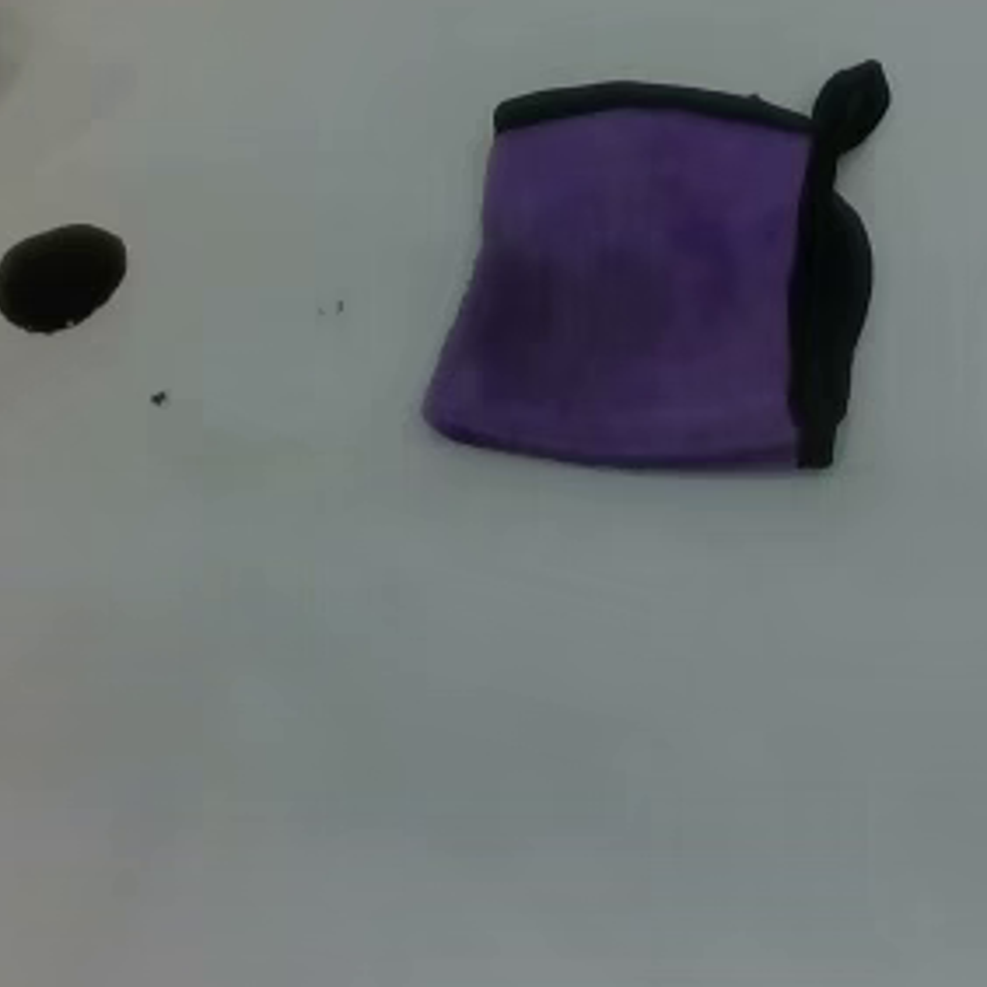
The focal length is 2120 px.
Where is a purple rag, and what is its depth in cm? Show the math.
Location: (663, 309)
Endpoints: (483, 240), (869, 277)
Size in the image = sqrt((869 - 483)^2 + (277 - 240)^2) = 388 px
Actual size: about 10.9 cm
Distance = focal length * actual size / size in the image = 2120 * 10.9 / 388 = 59.6 cm
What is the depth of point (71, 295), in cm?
60.6
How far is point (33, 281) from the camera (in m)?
0.61
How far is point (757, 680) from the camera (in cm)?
53.3
